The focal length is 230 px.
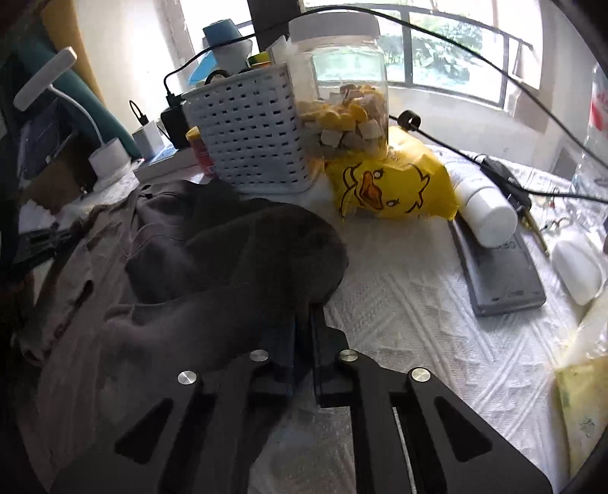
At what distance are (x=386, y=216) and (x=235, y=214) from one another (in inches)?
4.52

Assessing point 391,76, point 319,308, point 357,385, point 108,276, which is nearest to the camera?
point 357,385

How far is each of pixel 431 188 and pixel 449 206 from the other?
0.056 ft

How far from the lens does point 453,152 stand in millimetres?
168

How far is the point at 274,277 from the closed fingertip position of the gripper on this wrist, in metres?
0.025

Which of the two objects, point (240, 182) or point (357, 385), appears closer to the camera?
point (357, 385)

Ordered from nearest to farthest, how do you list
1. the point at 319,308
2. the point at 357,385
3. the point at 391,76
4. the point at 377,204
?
the point at 357,385 < the point at 319,308 < the point at 377,204 < the point at 391,76

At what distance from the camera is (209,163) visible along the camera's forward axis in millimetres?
246

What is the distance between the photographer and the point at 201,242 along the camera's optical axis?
0.533 feet

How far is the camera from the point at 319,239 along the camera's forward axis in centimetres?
14.6

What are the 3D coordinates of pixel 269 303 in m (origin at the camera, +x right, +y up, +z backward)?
(-0.016, -0.029, -0.120)

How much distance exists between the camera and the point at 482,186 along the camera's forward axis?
11.4 centimetres

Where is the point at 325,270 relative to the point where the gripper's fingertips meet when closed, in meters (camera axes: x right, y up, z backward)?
(0.012, 0.024, -0.004)

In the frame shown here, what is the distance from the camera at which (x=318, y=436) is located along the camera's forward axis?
8.5 centimetres

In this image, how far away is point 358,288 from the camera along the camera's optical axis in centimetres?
13.4

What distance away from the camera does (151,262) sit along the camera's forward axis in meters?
0.154

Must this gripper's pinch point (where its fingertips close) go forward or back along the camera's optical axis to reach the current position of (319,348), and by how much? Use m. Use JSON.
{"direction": "back", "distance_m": 0.044}

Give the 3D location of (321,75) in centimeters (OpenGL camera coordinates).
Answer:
(1.4, 11.7, -12.7)

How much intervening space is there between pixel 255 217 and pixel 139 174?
0.967 ft

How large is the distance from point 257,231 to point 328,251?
0.153 feet

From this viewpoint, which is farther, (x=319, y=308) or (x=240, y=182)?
(x=240, y=182)

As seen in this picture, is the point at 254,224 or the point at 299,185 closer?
the point at 254,224

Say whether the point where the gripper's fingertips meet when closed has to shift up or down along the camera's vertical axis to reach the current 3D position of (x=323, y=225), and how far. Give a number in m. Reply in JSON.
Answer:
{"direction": "up", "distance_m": 0.051}

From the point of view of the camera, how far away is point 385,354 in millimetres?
106

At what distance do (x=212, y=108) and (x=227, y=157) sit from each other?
0.164ft

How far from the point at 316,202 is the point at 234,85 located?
116mm

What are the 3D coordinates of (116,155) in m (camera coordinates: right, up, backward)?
(-0.400, 0.200, -0.357)
